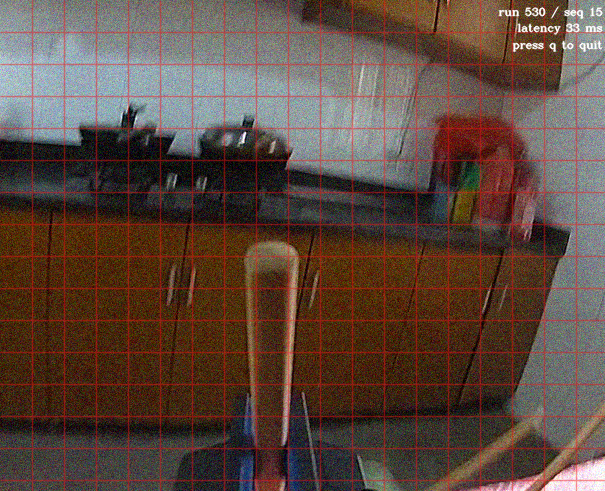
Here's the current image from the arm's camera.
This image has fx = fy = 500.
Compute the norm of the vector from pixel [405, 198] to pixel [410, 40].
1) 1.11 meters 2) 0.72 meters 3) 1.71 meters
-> 2)
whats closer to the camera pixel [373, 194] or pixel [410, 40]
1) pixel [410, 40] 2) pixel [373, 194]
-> 1)
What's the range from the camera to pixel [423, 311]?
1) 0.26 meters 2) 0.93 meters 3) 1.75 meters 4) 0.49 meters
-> 3)
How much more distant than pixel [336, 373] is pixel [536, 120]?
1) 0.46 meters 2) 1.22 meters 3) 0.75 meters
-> 1)
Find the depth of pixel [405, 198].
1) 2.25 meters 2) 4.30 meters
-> 1)
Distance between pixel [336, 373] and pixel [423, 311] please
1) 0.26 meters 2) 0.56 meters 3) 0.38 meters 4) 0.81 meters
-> 3)
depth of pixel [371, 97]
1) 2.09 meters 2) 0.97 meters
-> 1)
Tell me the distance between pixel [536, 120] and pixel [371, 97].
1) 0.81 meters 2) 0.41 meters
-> 1)
